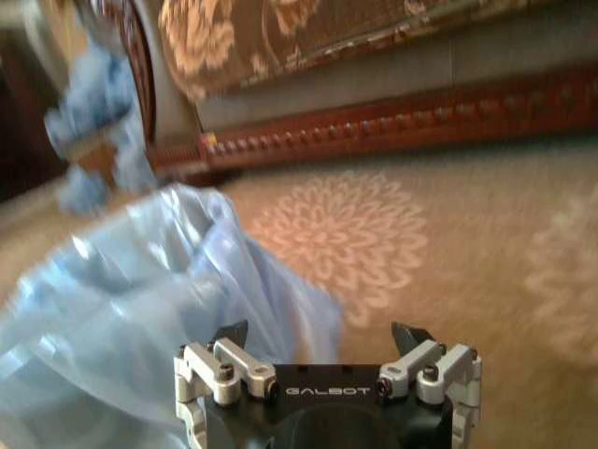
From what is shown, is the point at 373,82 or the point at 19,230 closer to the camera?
the point at 373,82

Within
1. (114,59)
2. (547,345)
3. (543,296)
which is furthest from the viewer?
(114,59)

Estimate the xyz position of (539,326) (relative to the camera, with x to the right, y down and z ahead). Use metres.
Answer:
(0.323, 0.098, 0.409)

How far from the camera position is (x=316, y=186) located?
32.67 inches

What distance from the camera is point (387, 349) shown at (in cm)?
45.9

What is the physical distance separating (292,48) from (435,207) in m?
0.377

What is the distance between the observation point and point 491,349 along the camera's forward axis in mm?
409

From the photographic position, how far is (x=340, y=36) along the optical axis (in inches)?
21.66

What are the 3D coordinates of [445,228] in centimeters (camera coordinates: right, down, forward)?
(27.5, -0.2, 58.1)

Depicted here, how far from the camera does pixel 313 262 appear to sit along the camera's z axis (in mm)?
638

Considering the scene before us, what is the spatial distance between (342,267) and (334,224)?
116 millimetres

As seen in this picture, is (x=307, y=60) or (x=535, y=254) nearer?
(x=535, y=254)

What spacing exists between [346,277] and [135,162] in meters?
0.946

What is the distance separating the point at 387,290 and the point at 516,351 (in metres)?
0.193

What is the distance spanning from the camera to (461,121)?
0.594m

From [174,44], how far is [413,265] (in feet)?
2.112

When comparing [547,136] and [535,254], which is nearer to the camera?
[535,254]

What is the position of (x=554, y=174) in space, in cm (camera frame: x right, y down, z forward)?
(48.4, -8.0, 57.7)

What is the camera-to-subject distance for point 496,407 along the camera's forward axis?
36.4 centimetres

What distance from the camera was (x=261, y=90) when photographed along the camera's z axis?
748mm

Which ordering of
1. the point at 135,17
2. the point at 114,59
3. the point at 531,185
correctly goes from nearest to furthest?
the point at 531,185 < the point at 135,17 < the point at 114,59

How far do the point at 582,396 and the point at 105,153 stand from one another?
1.601m

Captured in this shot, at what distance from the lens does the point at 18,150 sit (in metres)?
1.732
